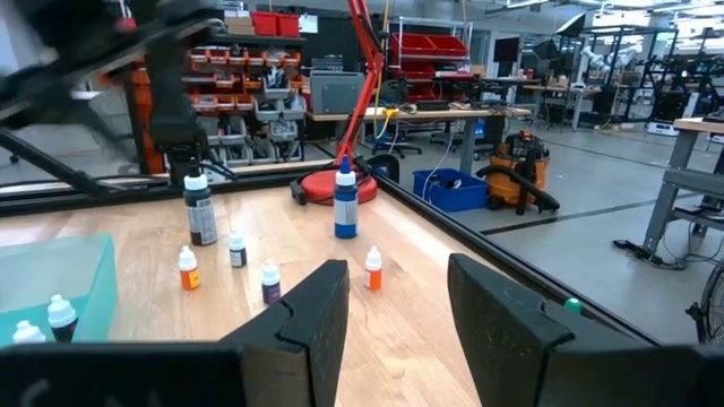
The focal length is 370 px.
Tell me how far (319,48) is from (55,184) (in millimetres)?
3552

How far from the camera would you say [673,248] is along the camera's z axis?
2485 mm

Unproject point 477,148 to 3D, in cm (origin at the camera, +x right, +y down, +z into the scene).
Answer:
(109.9, -54.0, 352.3)

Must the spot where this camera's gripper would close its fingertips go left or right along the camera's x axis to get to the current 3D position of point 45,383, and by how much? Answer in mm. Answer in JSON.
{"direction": "left", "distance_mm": 41}

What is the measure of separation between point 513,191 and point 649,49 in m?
3.638

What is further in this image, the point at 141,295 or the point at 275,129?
the point at 275,129

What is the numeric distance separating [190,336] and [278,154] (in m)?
2.114

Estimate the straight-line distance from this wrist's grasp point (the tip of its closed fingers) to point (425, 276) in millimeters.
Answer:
348

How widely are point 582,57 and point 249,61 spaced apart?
4583 mm

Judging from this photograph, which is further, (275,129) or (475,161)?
(475,161)

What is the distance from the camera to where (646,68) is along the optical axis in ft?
15.477

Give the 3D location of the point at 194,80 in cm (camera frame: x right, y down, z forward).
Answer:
(-100.5, -73.4, 215.8)

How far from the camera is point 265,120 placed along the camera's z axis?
2280mm

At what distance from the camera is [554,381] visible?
5.7 centimetres

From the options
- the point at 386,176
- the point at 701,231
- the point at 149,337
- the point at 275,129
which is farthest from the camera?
the point at 701,231

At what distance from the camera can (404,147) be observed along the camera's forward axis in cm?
382.6

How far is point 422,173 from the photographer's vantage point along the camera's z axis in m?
3.087

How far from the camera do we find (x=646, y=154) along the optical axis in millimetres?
4722

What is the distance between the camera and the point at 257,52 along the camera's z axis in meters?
2.186

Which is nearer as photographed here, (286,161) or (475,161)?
(286,161)

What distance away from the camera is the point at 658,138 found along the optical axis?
5.250 m

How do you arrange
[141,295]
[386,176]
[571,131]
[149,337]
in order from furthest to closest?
[571,131] > [386,176] > [141,295] > [149,337]

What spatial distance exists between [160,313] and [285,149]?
2.090 meters

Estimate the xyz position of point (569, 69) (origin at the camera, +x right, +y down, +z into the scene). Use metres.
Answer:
(2.738, -1.799, 4.833)

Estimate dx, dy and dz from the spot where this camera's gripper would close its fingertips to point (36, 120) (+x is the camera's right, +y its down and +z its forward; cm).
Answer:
(-25.3, -8.1, 16.0)

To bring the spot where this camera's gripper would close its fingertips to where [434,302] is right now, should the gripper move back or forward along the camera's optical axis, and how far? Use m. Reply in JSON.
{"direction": "forward", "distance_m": 0.285}

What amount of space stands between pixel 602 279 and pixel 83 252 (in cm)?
240.9
